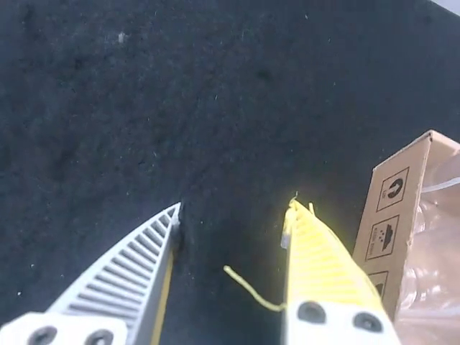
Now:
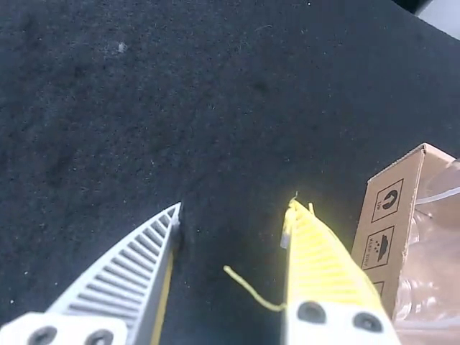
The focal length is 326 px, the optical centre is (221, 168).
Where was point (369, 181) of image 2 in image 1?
[374, 169]
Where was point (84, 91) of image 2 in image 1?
[85, 83]
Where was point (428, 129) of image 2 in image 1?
[434, 116]
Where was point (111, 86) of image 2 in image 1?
[112, 77]
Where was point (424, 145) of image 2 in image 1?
[430, 132]
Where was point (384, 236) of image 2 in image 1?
[388, 225]
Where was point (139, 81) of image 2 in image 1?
[140, 72]
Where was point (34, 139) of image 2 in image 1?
[36, 132]
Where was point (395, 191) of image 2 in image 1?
[401, 180]
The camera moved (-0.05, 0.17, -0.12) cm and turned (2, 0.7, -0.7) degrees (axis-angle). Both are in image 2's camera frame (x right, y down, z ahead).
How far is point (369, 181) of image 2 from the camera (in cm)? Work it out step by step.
In image 1: (374, 169)
Lens distortion: small
Without the rotation = (374, 169) rotated by (-2, -0.7, 0.7) degrees = (369, 182)
Parallax in y = 182 - 181 = 1 px, too small to triangulate
Depth: about 23.2 cm
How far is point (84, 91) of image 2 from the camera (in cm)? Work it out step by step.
In image 1: (85, 83)
Lens distortion: small
Without the rotation = (85, 83) rotated by (-2, -0.7, 0.7) degrees = (82, 93)
Parallax in x = 82 - 84 = -2 px, too small to triangulate
Depth: about 21.5 cm
